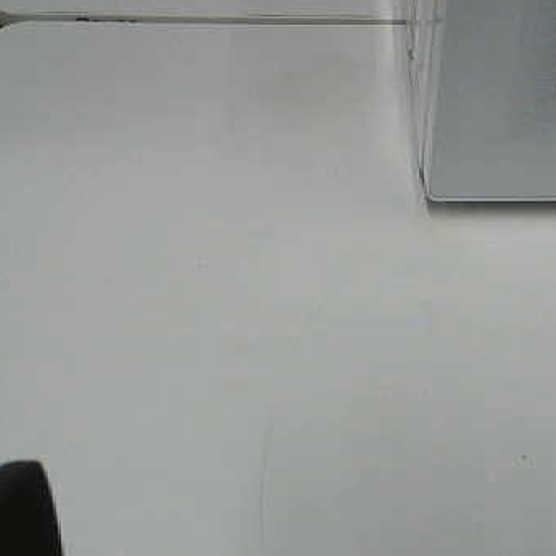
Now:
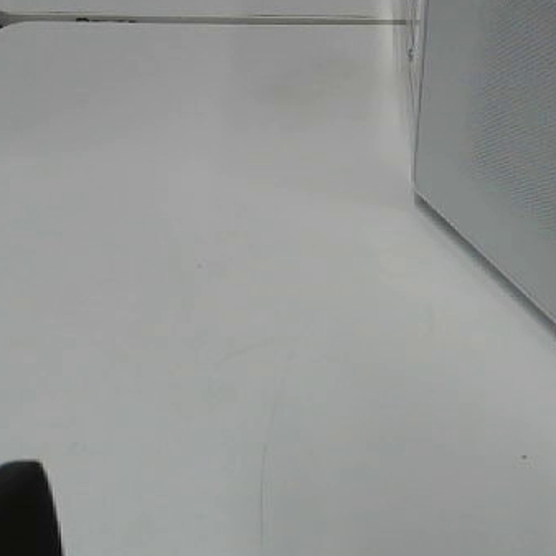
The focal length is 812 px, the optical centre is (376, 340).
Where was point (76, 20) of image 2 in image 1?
[77, 20]
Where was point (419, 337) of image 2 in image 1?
[420, 337]
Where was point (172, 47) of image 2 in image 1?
[172, 47]
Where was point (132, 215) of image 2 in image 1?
[132, 215]
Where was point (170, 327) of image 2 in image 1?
[171, 327]
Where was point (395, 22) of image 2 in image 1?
[395, 22]
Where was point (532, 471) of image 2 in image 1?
[532, 471]
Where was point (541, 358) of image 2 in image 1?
[542, 359]
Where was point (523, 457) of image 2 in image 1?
[524, 458]
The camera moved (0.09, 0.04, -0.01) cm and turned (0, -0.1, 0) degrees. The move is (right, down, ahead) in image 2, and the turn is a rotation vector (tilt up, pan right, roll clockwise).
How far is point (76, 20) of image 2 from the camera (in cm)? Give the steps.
Match in image 1: (77, 20)
Lens distortion: small
Without the rotation = (77, 20) rotated by (0, 0.1, 0) degrees = (79, 20)
Disparity in x = 79 - 76 = 3 px, too small to triangulate
Estimated depth ≈ 70.4 cm
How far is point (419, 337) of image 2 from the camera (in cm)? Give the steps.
Match in image 1: (420, 337)
Lens distortion: small
Without the rotation = (420, 337) rotated by (0, 0.1, 0) degrees = (421, 337)
Disparity in x = 421 - 419 = 2 px, too small to triangulate
Estimated depth ≈ 47.6 cm
